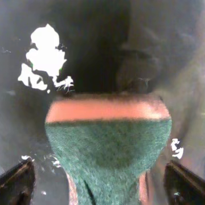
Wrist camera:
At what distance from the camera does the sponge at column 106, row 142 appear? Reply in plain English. It's about 7.7 cm away.
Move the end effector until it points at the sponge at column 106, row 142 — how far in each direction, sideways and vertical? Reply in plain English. Go 0.3 cm to the right and 2.4 cm up.
